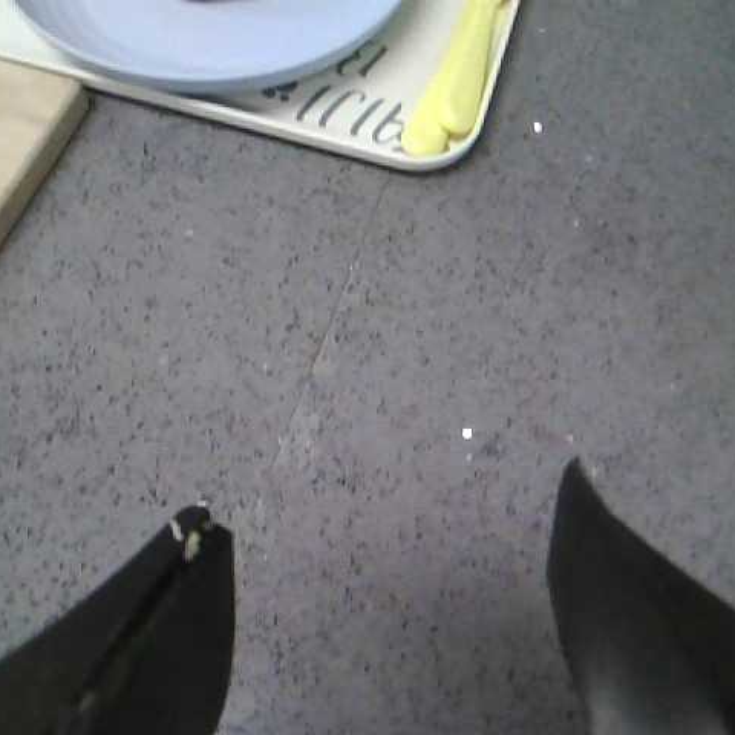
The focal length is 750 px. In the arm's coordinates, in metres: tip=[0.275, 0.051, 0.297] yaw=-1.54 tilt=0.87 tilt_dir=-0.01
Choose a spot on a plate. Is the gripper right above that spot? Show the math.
Plate: at (195, 46)
Going straight down, the gripper lands at: (371, 684)
Error right in the picture: about -0.091 m
Error up in the picture: about 0.313 m
Picture right, in the arm's axes = (cos(yaw), sin(yaw)) = (cos(-1.54), sin(-1.54)) = (0.031, -1.000)
Picture up, in the arm's axes = (-sin(yaw), cos(yaw)) = (1.000, 0.031)
Move = error right * picture right + error up * picture up = -0.091 * (0.031, -1.000) + 0.313 * (1.000, 0.031) = (0.310, 0.101) m
Goal = tip + move = (0.275, 0.051) + (0.310, 0.101) = (0.585, 0.152) m
Distance to move = sqrt(0.310^2 + 0.101^2) = 0.326 m
Lined up (within 0.02 m)? 0.326 >= 0.02, so no
